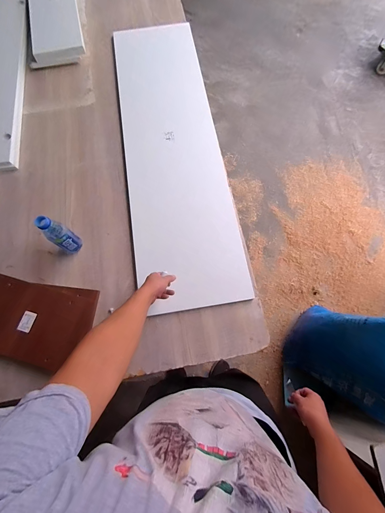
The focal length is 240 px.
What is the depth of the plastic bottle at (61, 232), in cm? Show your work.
Opposite edges: (35, 218), (79, 250)
Actual span ≈ 18.1 cm
Apparent span = sqrt((79 - 35)^2 + (250 - 218)^2) = 54 px
Distance from the camera = focal length * actual span / apparent span = 240 * 18.1 / 54 = 80.4 cm
